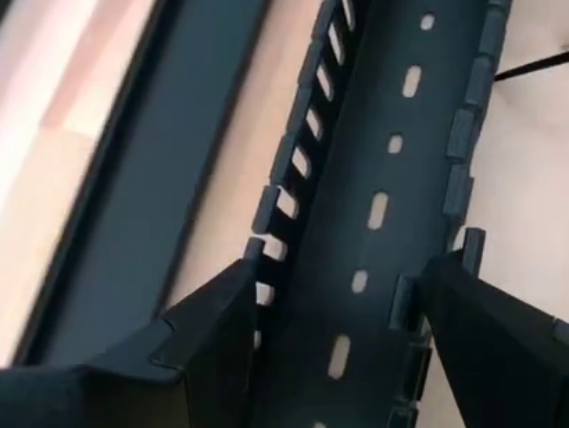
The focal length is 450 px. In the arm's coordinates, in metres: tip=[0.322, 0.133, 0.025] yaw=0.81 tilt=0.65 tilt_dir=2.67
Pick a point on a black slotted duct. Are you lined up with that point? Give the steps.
Black slotted duct: pixel (389, 203)
Where the gripper would land if lowered straight down: (354, 288)
Offset right in the picture ≈ 0.010 m
Offset up in the picture ≈ 0.022 m
Picture right, in the arm's axes = (cos(yaw), sin(yaw)) = (cos(0.81), sin(0.81)) = (0.689, 0.724)
Picture up, in the arm's axes = (-sin(yaw), cos(yaw)) = (-0.724, 0.689)
Move = offset right · picture right + offset up · picture up = 0.010 · (0.689, 0.724) + 0.022 · (-0.724, 0.689) = (-0.009, 0.022) m
New position = tip + move = (0.322, 0.133) + (-0.009, 0.022) = (0.313, 0.155) m
Length of the move = √((-0.009)² + 0.022²) = 0.024 m
Lined up (within 0.02 m)? 0.024 ≥ 0.02, so no
